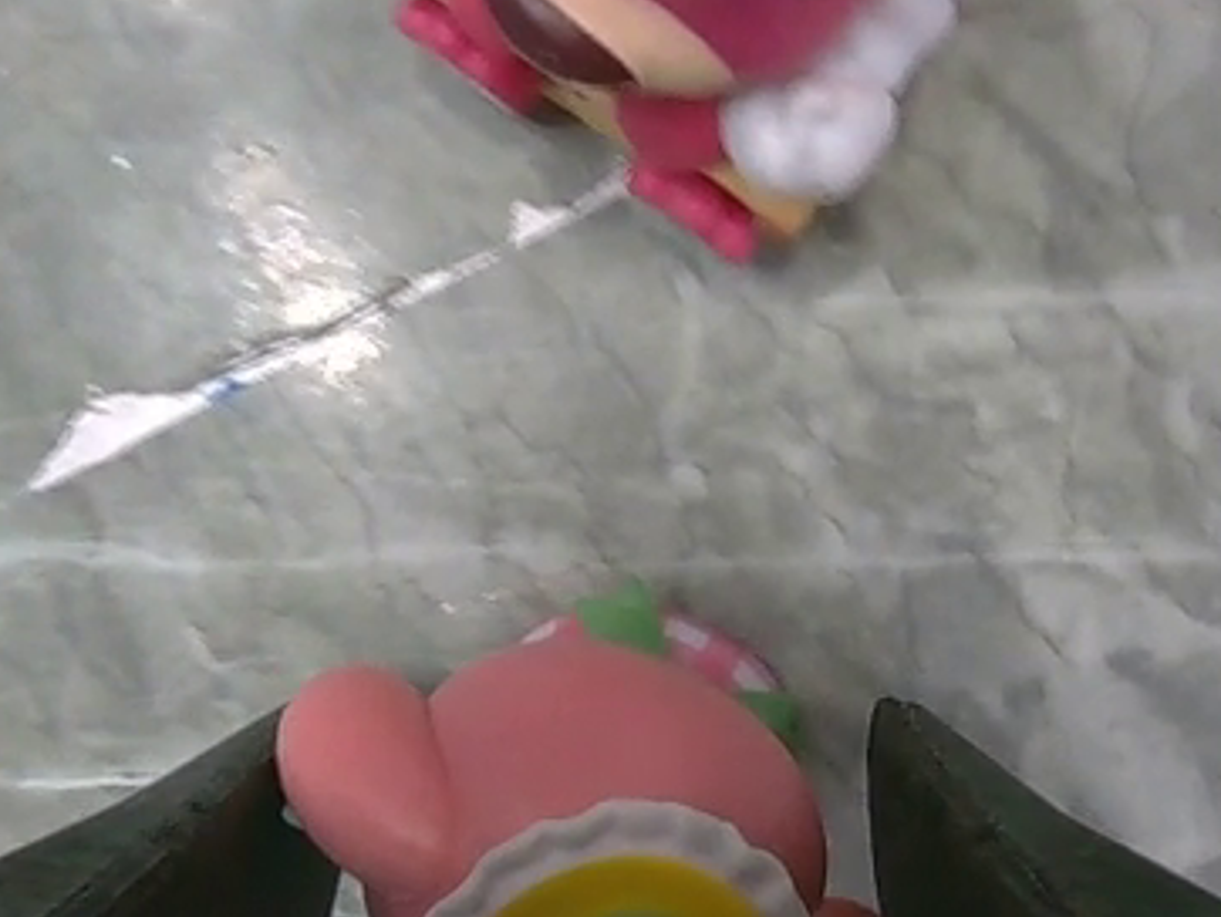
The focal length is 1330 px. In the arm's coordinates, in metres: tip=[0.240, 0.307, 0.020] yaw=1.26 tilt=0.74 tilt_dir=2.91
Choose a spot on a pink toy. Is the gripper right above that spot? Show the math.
Pink toy: pixel (575, 844)
Spot straight below the gripper: (602, 729)
Gap right in the image ≈ 0.004 m
Gap up in the image ≈ 0.002 m
Image right, in the arm's axes = (cos(yaw), sin(yaw)) = (cos(1.26), sin(1.26)) = (0.306, 0.952)
Image up, in the arm's axes = (-sin(yaw), cos(yaw)) = (-0.952, 0.306)
Move = gap right × image right + gap up × image up = 0.004 × (0.306, 0.952) + 0.002 × (-0.952, 0.306) = (-0.001, 0.004) m
Goal = tip + move = (0.240, 0.307) + (-0.001, 0.004) = (0.239, 0.311) m
Distance to move = √((-0.001)² + 0.004²) = 0.004 m
Lined up (within 0.02 m)? 0.004 < 0.02, so yes
